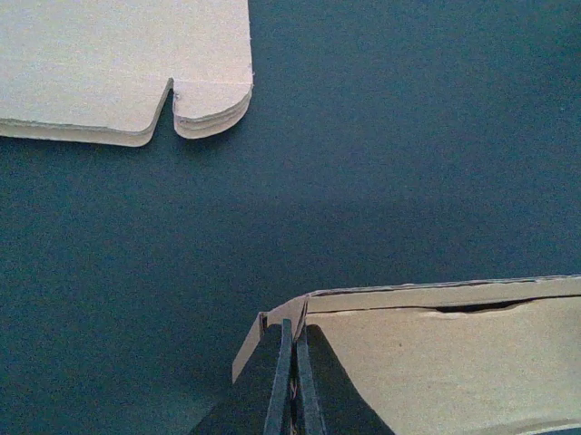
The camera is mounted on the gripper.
[INFO] less depth (the surface at column 80, row 87 vs the surface at column 373, row 83): the surface at column 80, row 87
[INFO] the surface at column 74, row 217 depth estimate: 0.210 m
[INFO] distance from camera to the surface at column 490, row 24: 0.436 m
[INFO] depth of the surface at column 167, row 107: 0.259 m
[INFO] farther one between the surface at column 488, row 302 and the surface at column 87, row 91: the surface at column 87, row 91
[INFO] the surface at column 167, row 107 ↔ the surface at column 488, row 302 distance: 0.236 m
[INFO] the surface at column 87, row 91 ↔ the surface at column 490, row 24 distance: 0.459 m
[INFO] est. distance the surface at column 80, row 87 to the surface at column 373, row 83: 0.239 m
